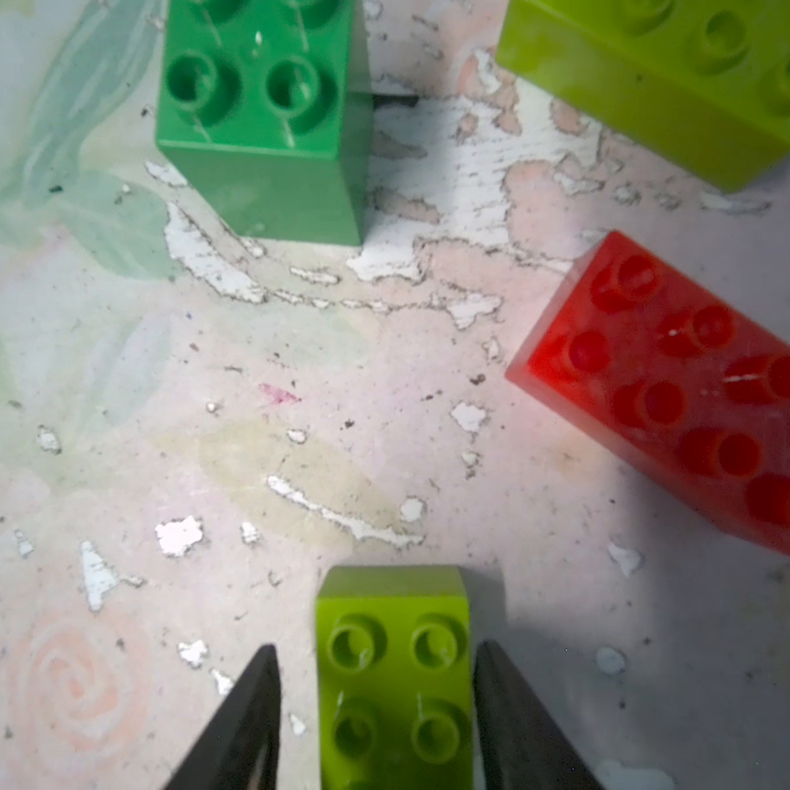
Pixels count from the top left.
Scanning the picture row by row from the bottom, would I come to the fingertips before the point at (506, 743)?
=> no
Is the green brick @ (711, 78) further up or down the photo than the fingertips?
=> up
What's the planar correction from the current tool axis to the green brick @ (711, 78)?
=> 2.6 inches right, then 4.1 inches up
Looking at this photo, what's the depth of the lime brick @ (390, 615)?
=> 3.5 inches
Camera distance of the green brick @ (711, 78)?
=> 3.5 inches
